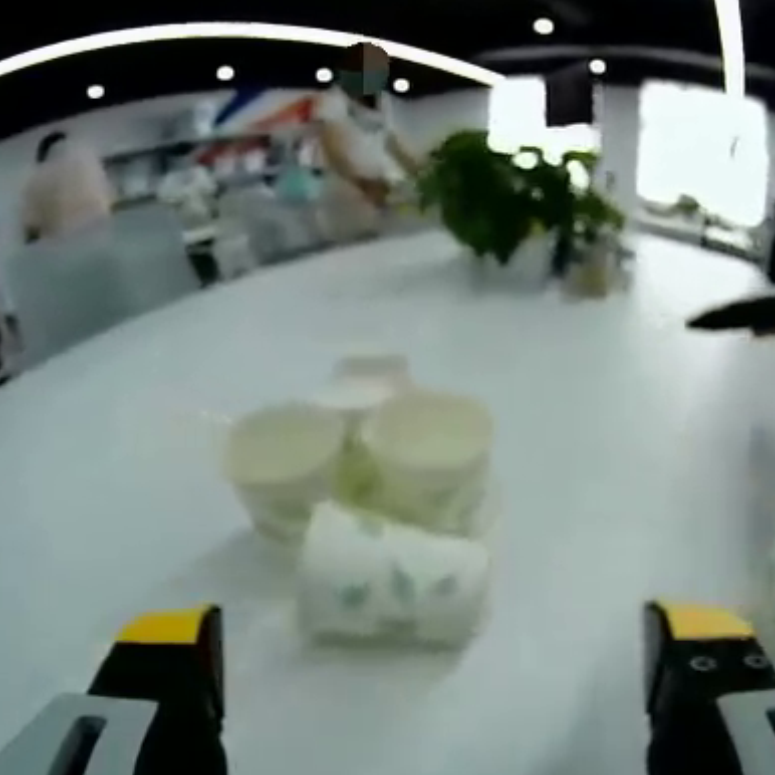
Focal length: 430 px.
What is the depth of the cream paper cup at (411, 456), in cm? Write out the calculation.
Real size ~ 6.7 cm
Endpoints: (365, 447), (487, 471)
Size in pixels = sqrt((487 - 365)**2 + (471 - 447)**2) = 124 px
Depth = focal length * real size / size in pixels = 430 * 6.7 / 124 = 23.2 cm
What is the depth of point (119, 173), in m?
3.06
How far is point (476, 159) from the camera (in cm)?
61.4
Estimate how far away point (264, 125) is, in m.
3.98
